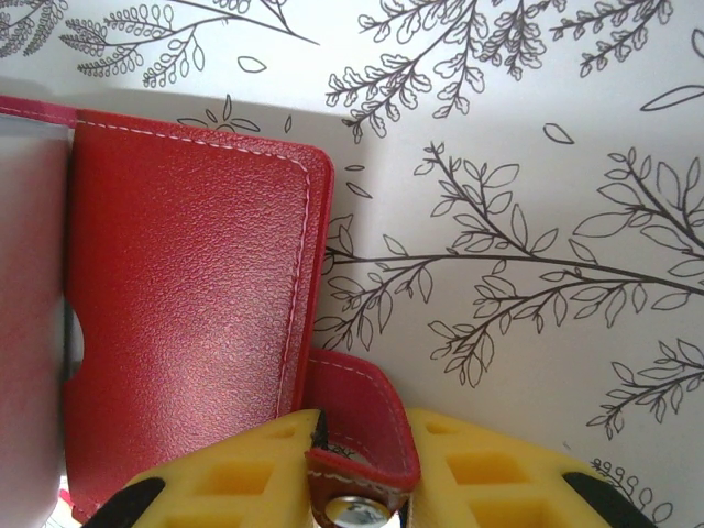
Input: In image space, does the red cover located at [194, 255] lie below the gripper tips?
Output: no
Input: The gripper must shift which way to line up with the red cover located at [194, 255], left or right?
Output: left
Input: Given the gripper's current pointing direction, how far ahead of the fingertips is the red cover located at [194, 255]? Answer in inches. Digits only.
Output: 0.3
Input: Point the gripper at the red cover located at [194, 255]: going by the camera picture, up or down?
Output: up
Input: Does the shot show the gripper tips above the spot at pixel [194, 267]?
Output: no
